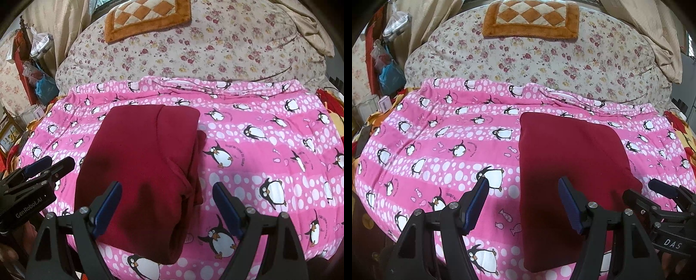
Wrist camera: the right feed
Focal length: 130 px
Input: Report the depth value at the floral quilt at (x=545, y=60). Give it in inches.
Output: 17.4 inches
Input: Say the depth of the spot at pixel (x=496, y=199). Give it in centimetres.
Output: 20.2 centimetres
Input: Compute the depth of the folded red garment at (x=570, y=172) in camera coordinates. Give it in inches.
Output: 6.8 inches
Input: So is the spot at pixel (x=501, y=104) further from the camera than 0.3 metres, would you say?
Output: Yes
